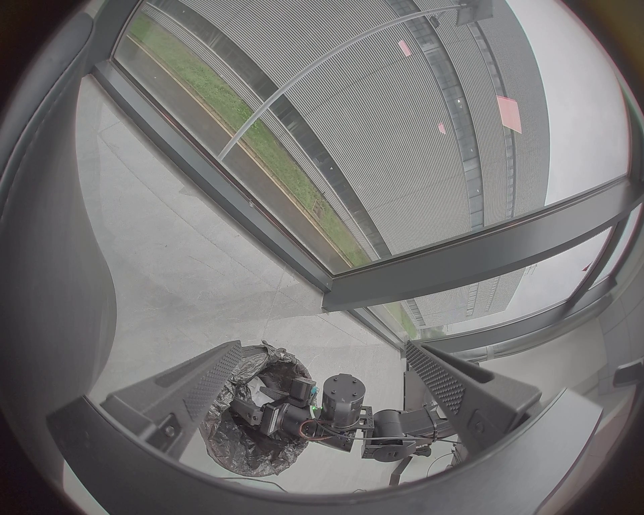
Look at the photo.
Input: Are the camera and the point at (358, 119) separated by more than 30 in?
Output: no
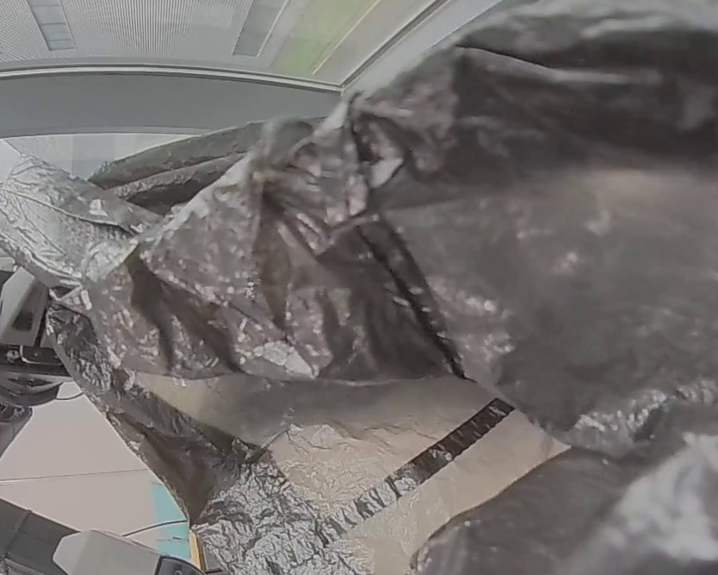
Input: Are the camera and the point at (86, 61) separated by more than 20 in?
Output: yes
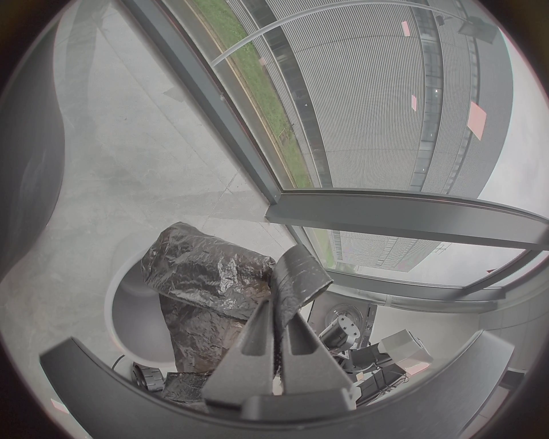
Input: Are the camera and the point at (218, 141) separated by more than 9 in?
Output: yes
